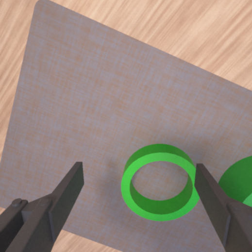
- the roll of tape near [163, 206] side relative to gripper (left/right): right
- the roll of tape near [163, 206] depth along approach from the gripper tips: 0.06 m
